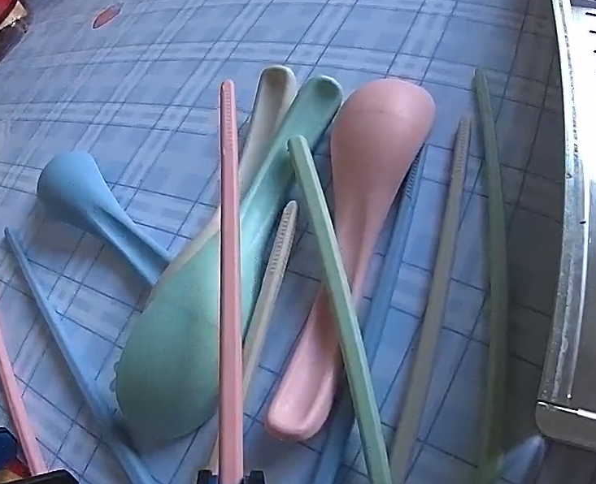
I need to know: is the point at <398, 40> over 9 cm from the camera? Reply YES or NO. YES
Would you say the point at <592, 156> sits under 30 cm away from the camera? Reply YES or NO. YES
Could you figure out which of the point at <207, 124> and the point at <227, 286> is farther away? the point at <207, 124>
